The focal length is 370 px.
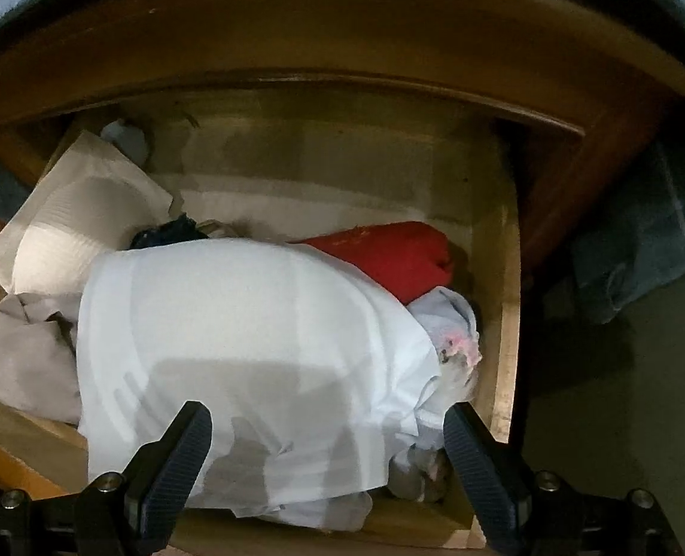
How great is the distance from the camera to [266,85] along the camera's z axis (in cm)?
15.0

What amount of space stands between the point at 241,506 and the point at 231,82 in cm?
18.9

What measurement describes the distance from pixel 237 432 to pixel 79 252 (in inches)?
6.72

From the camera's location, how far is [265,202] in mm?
284

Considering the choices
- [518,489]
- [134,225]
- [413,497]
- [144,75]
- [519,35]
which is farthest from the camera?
[134,225]

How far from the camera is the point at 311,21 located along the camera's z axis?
0.113 metres

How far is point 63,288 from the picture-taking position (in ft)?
0.644

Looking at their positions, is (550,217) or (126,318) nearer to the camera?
(126,318)

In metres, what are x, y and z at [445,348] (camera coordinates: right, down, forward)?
(0.054, 0.036, 0.183)

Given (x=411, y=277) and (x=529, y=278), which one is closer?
(x=411, y=277)

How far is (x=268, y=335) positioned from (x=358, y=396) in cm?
4.8

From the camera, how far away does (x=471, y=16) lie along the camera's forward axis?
0.323ft

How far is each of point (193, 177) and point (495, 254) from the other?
0.822 feet

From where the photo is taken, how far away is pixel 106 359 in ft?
0.452

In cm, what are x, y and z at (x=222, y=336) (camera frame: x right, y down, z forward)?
(-5.1, 2.5, 14.9)

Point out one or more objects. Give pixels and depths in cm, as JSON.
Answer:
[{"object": "beige cloth", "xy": [79, 238], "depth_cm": 20.6}, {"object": "white folded garment", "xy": [257, 357], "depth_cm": 15.0}]

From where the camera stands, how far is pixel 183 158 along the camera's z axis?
0.305m

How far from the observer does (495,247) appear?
207 millimetres
